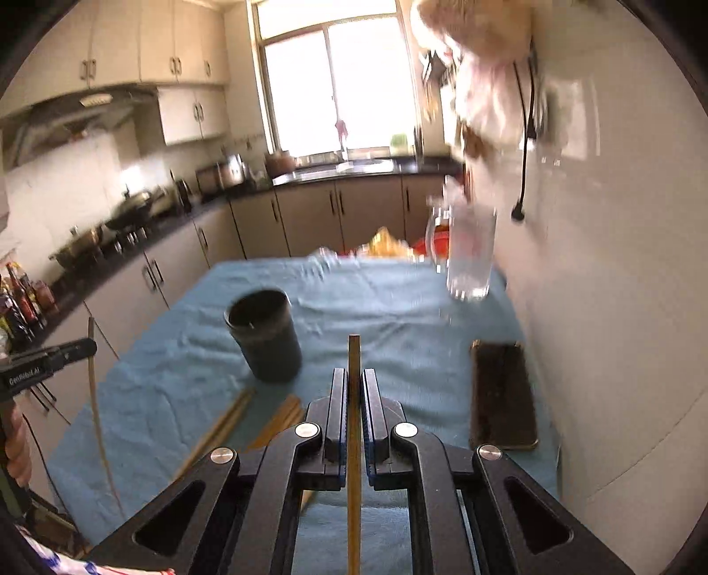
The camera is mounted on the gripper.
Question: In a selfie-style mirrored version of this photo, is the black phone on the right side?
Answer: no

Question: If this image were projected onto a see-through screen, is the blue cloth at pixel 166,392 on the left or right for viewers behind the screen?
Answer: right

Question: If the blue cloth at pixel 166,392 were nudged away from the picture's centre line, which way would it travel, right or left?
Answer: left

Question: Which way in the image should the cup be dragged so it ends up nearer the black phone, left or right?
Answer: right

